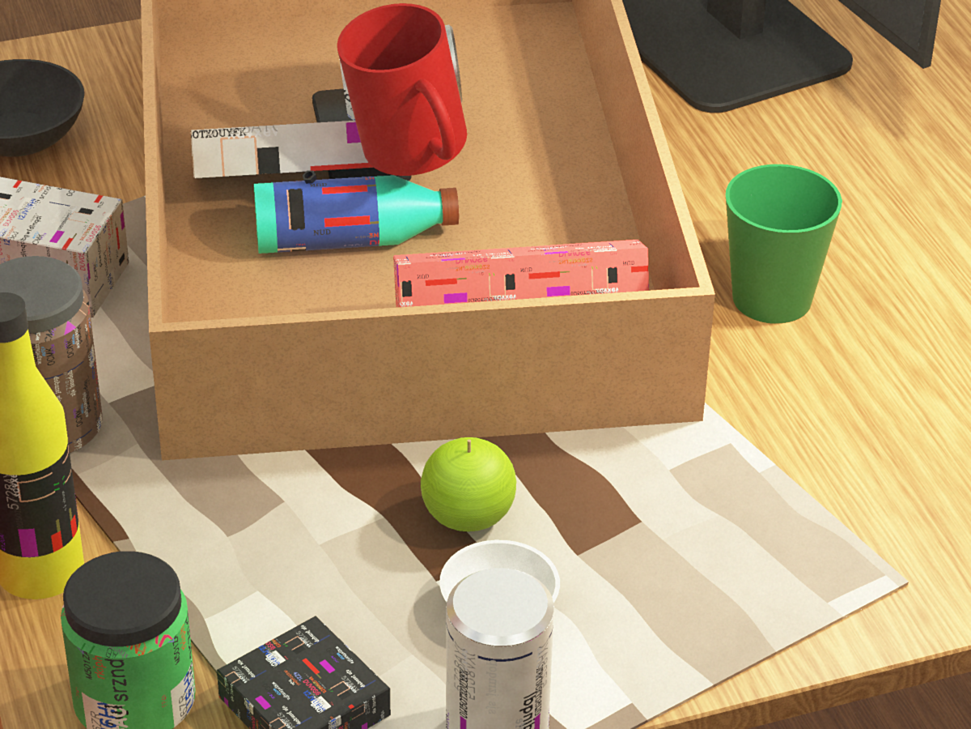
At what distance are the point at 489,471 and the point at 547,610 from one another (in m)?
0.208

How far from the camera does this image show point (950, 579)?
1.656 metres

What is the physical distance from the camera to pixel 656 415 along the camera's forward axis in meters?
1.767

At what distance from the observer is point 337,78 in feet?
6.950

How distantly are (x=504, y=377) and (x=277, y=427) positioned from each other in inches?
6.61

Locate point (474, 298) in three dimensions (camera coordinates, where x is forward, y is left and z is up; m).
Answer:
(1.770, 0.008, 0.049)

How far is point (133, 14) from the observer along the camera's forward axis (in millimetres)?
3549

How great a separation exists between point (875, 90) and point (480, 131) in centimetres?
36.0

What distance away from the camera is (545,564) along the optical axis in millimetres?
1627

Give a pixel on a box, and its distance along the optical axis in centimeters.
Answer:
(277, 149), 191.5 centimeters

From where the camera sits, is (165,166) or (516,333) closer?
(516,333)

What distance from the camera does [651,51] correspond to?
2151mm

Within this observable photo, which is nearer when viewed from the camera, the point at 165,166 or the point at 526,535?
the point at 526,535

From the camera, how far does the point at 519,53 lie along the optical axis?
2154mm

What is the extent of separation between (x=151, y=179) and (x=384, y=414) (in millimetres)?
258

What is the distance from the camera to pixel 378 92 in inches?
71.41

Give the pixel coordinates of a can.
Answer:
(498, 651)

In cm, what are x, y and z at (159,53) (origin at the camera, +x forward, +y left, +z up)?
(213.7, 29.2, 27.8)

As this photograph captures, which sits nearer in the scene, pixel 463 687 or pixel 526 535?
pixel 463 687
